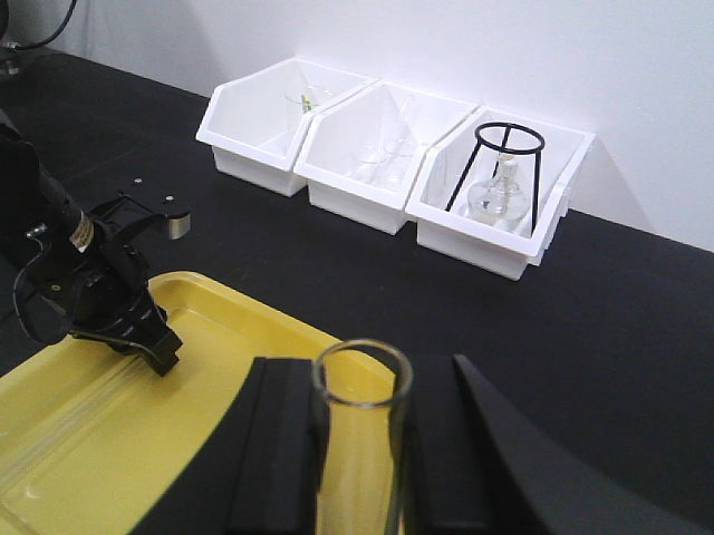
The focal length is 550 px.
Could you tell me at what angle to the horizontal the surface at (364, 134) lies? approx. 83°
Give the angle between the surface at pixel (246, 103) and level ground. approx. 86°
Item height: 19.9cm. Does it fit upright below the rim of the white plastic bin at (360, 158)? no
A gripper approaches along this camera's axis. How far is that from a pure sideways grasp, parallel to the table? approx. 38°
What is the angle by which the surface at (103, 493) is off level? approx. 1°
